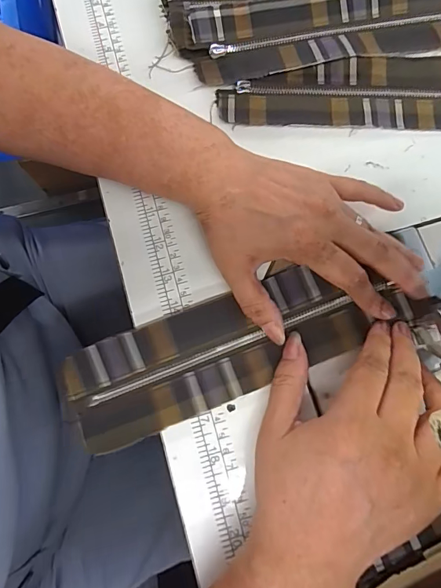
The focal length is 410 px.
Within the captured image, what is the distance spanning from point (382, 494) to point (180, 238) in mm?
201

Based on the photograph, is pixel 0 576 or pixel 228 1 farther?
pixel 228 1

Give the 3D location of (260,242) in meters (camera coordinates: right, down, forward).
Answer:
(0.026, -0.036, 0.272)

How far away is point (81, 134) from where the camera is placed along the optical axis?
256mm

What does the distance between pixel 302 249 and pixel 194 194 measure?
0.080 meters

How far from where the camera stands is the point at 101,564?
0.432 meters

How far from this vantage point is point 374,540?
0.245 metres

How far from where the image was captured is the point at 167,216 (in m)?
0.308

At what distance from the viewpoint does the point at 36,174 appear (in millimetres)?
901

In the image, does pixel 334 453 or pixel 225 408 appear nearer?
pixel 334 453

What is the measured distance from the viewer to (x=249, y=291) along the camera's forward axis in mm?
281

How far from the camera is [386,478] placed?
0.244 m

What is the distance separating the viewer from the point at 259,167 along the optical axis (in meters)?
0.278

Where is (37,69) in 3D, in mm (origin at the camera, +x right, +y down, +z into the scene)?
(-119, -146, 242)

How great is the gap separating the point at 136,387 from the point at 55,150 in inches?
6.91

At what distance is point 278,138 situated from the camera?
1.057 feet

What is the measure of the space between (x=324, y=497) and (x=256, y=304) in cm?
11.5

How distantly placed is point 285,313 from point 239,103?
0.571 ft

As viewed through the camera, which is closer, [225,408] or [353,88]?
[225,408]

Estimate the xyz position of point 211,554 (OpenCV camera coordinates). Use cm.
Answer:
(-0.7, 16.2, 28.1)

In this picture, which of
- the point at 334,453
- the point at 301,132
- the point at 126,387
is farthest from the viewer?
the point at 301,132

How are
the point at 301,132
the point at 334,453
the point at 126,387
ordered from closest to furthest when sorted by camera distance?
the point at 334,453 < the point at 126,387 < the point at 301,132

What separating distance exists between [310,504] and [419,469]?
0.063m
